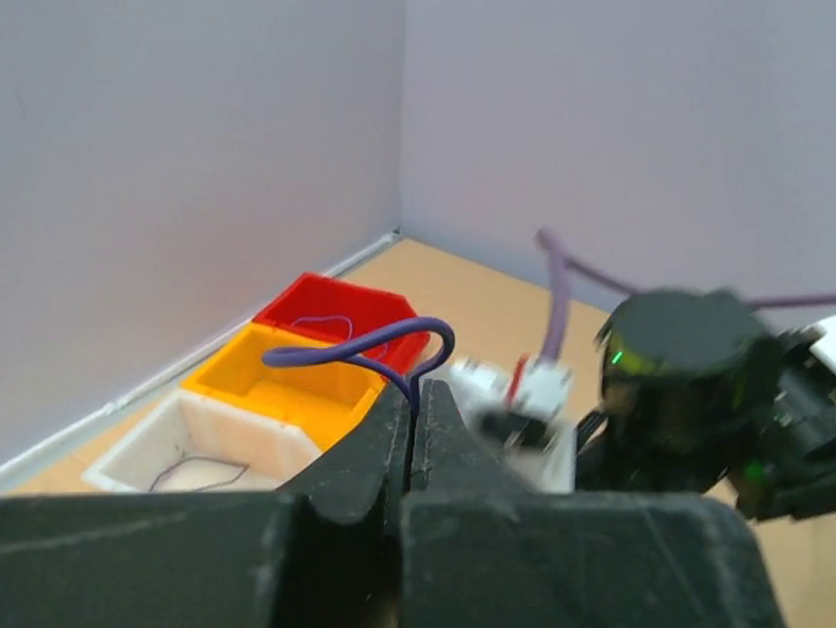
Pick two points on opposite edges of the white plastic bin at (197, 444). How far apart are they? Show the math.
Actual span: about 16.8 cm
Edge pixels: (120, 441), (308, 438)
Apparent span = sqrt((308 - 120)^2 + (441 - 438)^2) = 188 px
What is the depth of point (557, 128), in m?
0.786
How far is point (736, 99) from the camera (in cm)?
65.5
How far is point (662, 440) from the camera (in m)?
0.253
